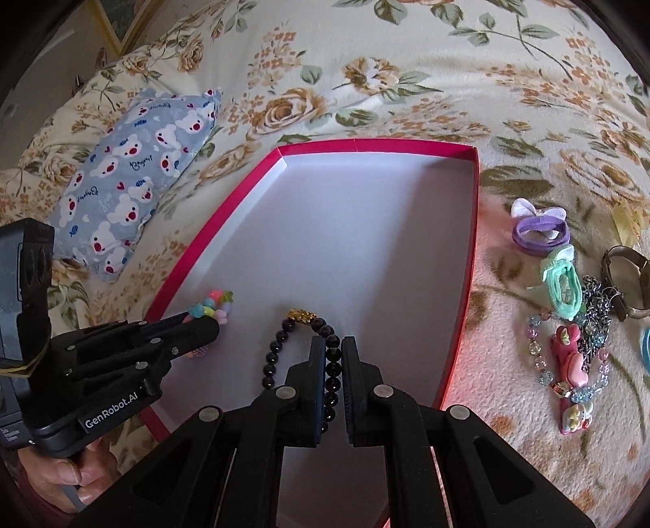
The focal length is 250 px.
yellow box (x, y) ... not found
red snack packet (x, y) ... red snack packet not found
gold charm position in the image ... <302, 316>
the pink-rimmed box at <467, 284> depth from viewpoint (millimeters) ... 111
